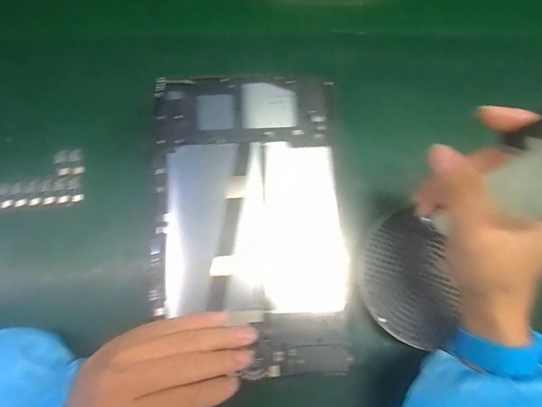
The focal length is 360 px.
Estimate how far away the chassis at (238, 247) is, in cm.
28.6
